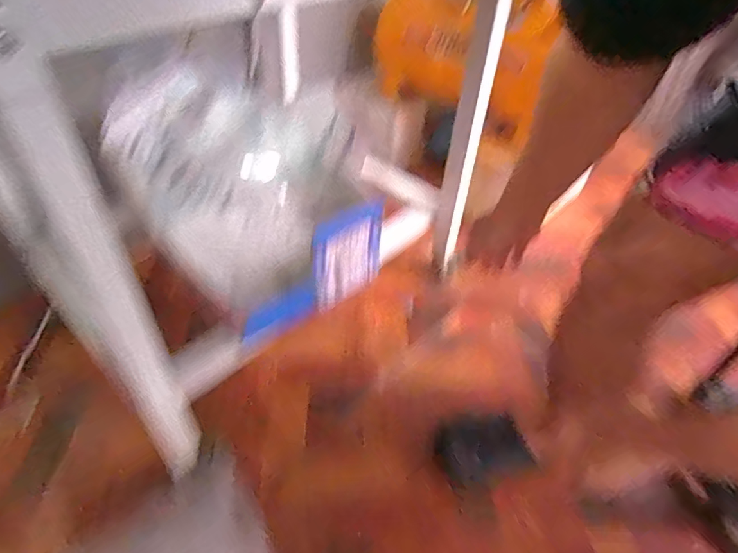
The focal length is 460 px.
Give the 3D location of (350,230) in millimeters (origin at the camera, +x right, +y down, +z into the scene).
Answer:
(-32, -77, 754)

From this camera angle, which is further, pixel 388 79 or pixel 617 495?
pixel 388 79

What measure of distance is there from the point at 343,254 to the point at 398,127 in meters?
0.762

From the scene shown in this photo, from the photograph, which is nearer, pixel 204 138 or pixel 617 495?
pixel 617 495

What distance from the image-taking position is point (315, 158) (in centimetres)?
91.6

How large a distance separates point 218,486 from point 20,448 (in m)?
0.377

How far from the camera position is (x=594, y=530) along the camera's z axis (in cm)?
77.6

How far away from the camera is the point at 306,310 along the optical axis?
77.0cm

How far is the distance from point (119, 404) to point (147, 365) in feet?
0.533

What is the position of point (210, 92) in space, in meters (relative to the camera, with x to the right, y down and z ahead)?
(-0.362, -0.422, 1.007)

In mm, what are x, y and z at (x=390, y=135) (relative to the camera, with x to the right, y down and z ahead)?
(65, -435, 1384)

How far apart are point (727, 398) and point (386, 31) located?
1.152 meters

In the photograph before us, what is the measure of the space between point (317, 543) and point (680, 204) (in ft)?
2.305

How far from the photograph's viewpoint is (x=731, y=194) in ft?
1.454

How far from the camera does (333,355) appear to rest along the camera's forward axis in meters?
0.968

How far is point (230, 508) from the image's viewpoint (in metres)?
0.749

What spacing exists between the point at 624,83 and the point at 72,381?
999mm

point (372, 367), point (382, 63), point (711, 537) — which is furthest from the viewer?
point (382, 63)

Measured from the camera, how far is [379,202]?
77.9 centimetres

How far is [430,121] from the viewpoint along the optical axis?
142.7 cm

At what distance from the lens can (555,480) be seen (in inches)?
32.65

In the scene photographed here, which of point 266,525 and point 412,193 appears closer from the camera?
point 266,525

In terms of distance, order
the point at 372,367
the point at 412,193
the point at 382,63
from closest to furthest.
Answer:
the point at 372,367
the point at 412,193
the point at 382,63
